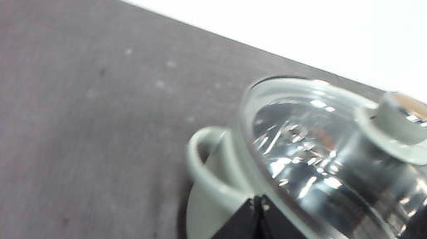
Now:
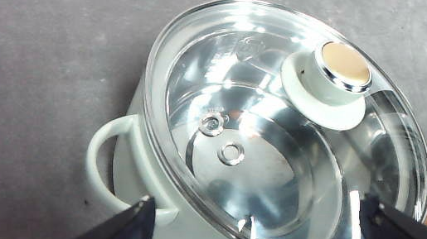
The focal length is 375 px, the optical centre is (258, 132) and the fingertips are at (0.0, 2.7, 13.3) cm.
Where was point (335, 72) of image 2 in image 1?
[407, 110]
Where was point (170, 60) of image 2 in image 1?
[257, 105]
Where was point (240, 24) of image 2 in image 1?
[312, 100]
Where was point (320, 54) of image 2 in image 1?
[391, 98]
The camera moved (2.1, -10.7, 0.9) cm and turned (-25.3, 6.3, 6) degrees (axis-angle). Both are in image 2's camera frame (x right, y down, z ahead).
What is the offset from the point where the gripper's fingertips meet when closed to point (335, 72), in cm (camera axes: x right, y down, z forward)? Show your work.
Same point in image 1: (407, 110)
Lens distortion: small
Corrected for the turn = (407, 110) rotated by (25.3, -6.3, -6) degrees = (365, -84)
Shift in y = -84 − 72 = -156 px
Pixels from centre = -84 − 132 = -216 px
Depth = (focal length × move down − pixels from centre × move ahead) ÷ shift = (375 × (-10.7) − (-216) × 0.9) ÷ (-156) = (-4012.5 − (-194.4)) ÷ (-156) = -3818.1 ÷ (-156) = 24.5 cm
Right of the camera = (x − centre x) × depth ÷ focal length = (335 − 258) × 24.5 ÷ 375 = 5.0 cm
Down from the camera = (y − centre y) × depth ÷ focal length = (72 − 132) × 24.5 ÷ 375 = -3.9 cm
From the fingertips = (right, down, depth) − fingertips = (5.0, -3.9, 24.5) − (0.0, 2.7, 13.3) = (5.0, -6.6, 11.2) cm
Is that point where the fingertips would close? no
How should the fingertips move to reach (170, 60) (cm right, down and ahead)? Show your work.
Same point in image 1: (257, 105)
Lens distortion: small
Corrected for the turn = (257, 105) rotated by (25.3, -6.3, -6) degrees = (199, -78)
Shift in y = -78 − 60 = -138 px
Pixels from centre = -78 − 132 = -210 px
Depth = (focal length × move down − pixels from centre × move ahead) ÷ shift = (375 × (-10.7) − (-210) × 0.9) ÷ (-138) = (-4012.5 − (-189)) ÷ (-138) = -3823.5 ÷ (-138) = 27.7 cm
Right of the camera = (x − centre x) × depth ÷ focal length = (170 − 258) × 27.7 ÷ 375 = -6.5 cm
Down from the camera = (y − centre y) × depth ÷ focal length = (60 − 132) × 27.7 ÷ 375 = -5.3 cm
From the fingertips = (right, down, depth) − fingertips = (-6.5, -5.3, 27.7) − (0.0, 2.7, 13.3) = (-6.5, -8.0, 14.4) cm
Is that point where the fingertips would close? no
